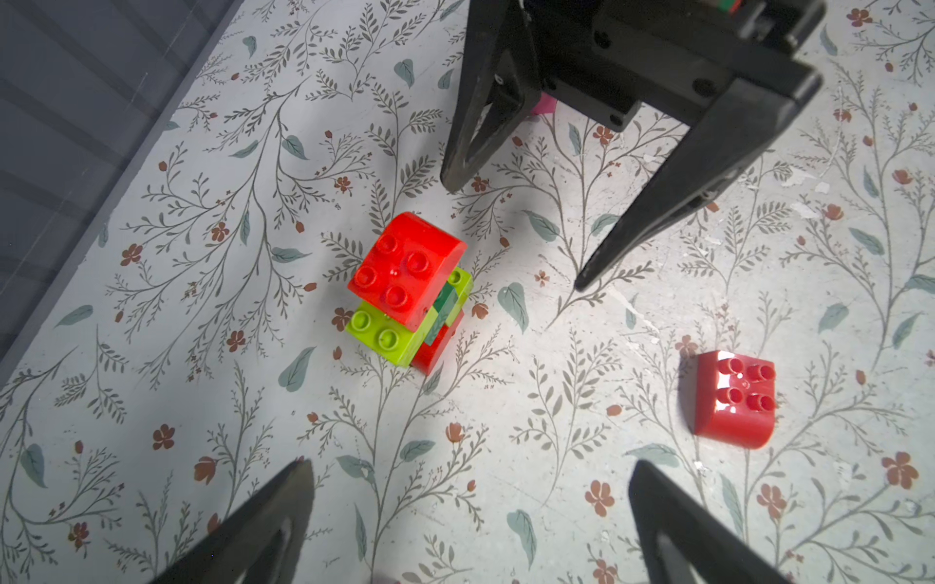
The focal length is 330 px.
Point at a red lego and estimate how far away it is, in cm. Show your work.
Pixel: (407, 266)
Endpoints: (380, 310), (432, 225)
Span in pixels = sqrt((432 - 380)**2 + (310 - 225)**2) = 100 px
Actual span ~ 4.4 cm
Distance from the camera = focal length * actual span / span in pixels = 330 * 4.4 / 100 = 14.5 cm
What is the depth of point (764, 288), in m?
0.221
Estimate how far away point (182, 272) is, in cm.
26.3
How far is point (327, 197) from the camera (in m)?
0.271
